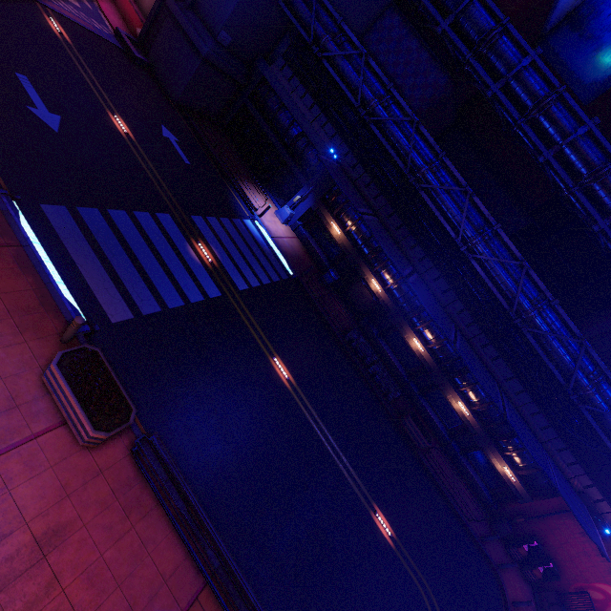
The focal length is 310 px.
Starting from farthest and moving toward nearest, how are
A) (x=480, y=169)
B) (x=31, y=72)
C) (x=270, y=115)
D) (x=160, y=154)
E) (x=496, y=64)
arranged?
(x=480, y=169) → (x=270, y=115) → (x=496, y=64) → (x=160, y=154) → (x=31, y=72)

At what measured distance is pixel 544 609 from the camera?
1927 centimetres

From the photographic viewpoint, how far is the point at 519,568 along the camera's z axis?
66.7 ft

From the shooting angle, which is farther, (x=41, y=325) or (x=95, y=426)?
(x=41, y=325)

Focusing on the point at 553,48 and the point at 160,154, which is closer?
the point at 160,154

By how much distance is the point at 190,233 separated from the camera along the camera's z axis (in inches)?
570

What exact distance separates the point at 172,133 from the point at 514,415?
25664 millimetres

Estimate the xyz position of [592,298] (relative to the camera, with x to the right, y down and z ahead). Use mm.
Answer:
(25942, -647, 27625)

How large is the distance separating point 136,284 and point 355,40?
18565 millimetres

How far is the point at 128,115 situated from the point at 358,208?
13.1 m

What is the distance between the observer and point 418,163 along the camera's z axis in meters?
17.6

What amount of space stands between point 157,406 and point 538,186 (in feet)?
106

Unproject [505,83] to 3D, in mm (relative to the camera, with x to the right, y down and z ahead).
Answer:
(12112, -13441, 18500)

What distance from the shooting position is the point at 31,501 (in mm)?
5992

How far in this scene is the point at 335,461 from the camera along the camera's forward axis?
13.2 meters

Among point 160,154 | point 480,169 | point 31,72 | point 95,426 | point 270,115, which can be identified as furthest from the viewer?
point 480,169

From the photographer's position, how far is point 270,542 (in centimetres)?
921

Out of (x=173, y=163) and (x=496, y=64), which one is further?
(x=496, y=64)

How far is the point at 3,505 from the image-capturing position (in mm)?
5703

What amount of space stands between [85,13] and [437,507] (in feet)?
118

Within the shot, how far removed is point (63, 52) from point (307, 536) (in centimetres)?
2385

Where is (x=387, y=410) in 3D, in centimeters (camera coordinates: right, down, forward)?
(508, 650, 1900)

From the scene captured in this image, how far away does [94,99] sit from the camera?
576 inches
